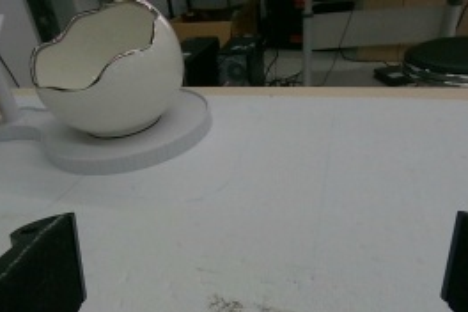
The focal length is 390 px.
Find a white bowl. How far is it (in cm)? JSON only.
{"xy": [107, 68], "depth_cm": 29.2}
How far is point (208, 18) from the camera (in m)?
2.090
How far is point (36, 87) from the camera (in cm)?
31.9
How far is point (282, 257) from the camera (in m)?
0.230
